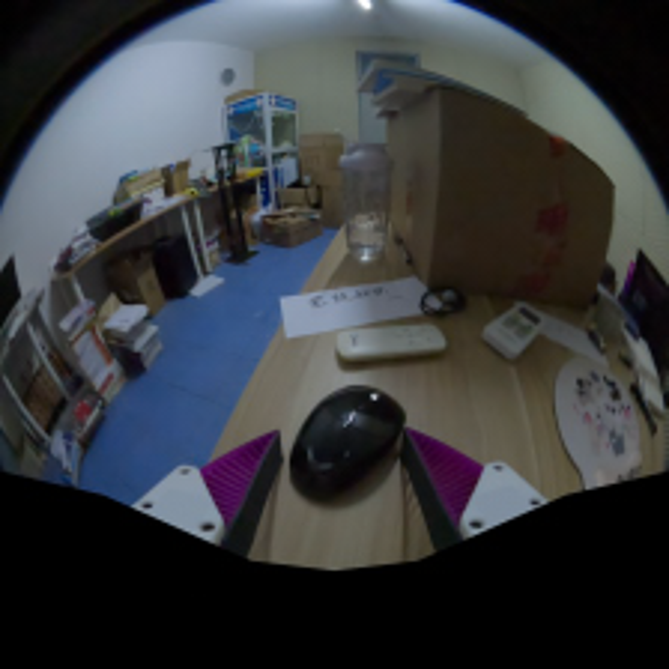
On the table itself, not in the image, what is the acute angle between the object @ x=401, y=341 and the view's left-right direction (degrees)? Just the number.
3
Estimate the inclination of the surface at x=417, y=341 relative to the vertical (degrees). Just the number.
88
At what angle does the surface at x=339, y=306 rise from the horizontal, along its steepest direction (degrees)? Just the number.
1
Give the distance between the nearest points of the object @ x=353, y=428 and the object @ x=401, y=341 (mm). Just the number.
67
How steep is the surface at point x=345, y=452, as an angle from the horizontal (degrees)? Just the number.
29
